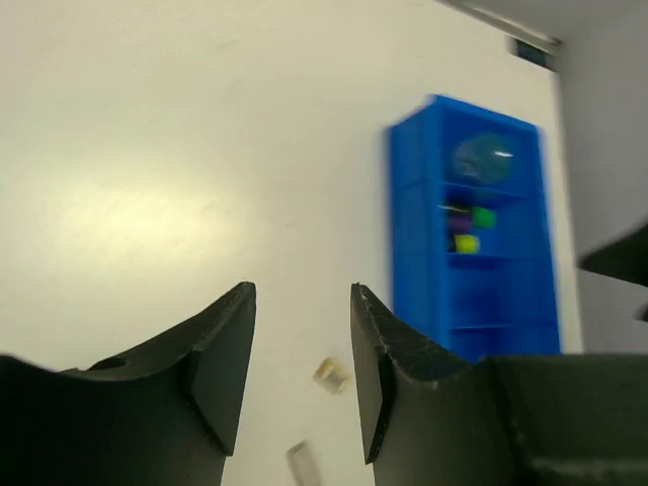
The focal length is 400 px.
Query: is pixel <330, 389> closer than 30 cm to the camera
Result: no
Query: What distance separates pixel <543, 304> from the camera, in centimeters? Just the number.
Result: 49.0
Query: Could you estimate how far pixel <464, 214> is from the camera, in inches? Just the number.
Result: 20.3
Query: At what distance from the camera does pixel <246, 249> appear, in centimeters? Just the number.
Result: 39.9
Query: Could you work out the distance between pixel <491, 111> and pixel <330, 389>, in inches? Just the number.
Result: 14.8
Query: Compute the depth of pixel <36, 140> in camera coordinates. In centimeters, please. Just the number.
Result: 32.7
